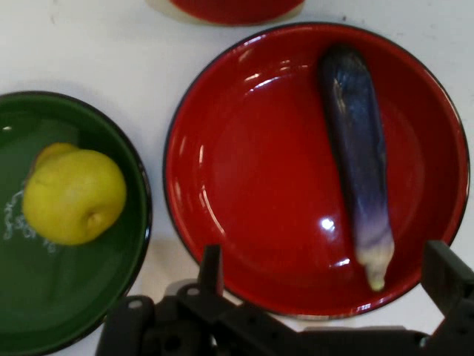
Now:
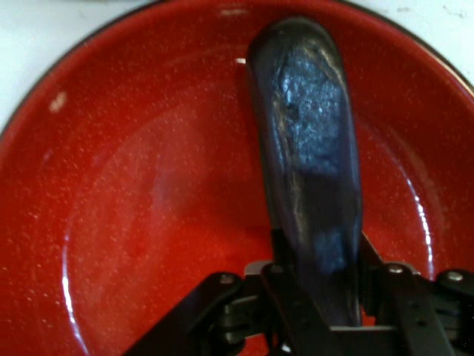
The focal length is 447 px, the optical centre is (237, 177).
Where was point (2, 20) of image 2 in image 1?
[175, 35]
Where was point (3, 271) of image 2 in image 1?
[180, 163]
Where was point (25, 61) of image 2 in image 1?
[187, 58]
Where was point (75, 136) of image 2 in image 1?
[218, 97]
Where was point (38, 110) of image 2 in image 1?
[205, 80]
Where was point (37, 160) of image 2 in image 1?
[199, 107]
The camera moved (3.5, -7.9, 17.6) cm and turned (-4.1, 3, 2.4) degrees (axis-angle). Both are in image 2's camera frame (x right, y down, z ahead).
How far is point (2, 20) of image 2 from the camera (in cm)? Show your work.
Match in image 1: (175, 35)
Lens distortion: small
Corrected for the turn = (175, 35) rotated by (4.1, -3, -2.4) degrees = (142, 1)
Shift in x = 142 - 2 = 140 px
Pixels from centre = 142 - 237 = -95 px
Depth = (focal length * move right - pixels from centre * move ahead) / shift = (447 * 3.5 - (-95) * 17.6) / 140 = (1564.5 - (-1672)) / 140 = 3236.5 / 140 = 23.1 cm
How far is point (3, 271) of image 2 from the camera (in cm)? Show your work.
Match in image 1: (180, 163)
Lens distortion: small
Corrected for the turn = (180, 163) rotated by (4.1, -3, -2.4) degrees = (154, 134)
Shift in x = 154 - 3 = 151 px
Pixels from centre = 154 - 237 = -83 px
Depth = (focal length * move right - pixels from centre * move ahead) / shift = (447 * 3.5 - (-83) * 17.6) / 151 = (1564.5 - (-1460.8)) / 151 = 3025.3 / 151 = 20.0 cm
